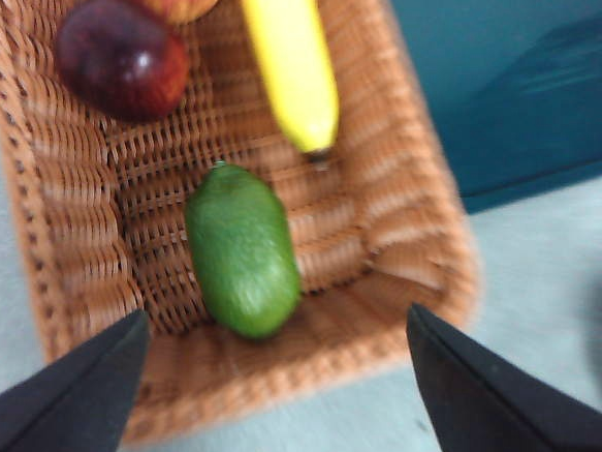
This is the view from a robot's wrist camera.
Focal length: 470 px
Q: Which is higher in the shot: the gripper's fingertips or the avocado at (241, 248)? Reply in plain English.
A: The avocado at (241, 248) is higher in the shot.
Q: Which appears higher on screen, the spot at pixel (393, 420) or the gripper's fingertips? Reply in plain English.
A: In the frame, the gripper's fingertips appear higher than the spot at pixel (393, 420).
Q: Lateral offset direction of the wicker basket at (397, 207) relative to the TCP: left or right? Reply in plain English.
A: For the wicker basket at (397, 207), it's right.
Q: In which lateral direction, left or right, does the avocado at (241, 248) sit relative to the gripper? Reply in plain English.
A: Left, as far as I can tell.
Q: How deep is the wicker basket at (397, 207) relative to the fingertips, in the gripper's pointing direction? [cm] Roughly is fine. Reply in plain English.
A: Roughly 13 centimeters ahead of the tips.
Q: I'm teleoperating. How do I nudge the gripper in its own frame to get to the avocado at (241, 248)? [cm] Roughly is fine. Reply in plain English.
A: It's 2 centimeters to the left, 2 centimeters down and 9 centimeters forward.
